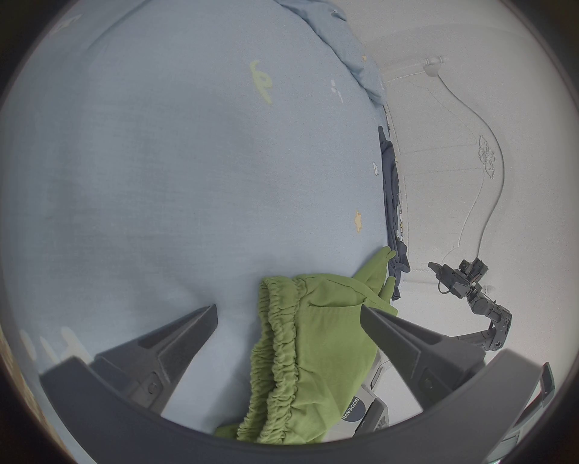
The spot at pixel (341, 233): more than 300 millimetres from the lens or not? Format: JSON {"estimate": false}
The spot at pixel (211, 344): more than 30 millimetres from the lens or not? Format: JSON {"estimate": true}
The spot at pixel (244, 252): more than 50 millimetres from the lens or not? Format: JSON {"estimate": true}
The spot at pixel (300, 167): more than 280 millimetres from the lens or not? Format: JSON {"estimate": false}
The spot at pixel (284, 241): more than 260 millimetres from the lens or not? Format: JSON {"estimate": false}
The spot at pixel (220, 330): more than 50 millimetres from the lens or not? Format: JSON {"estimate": true}
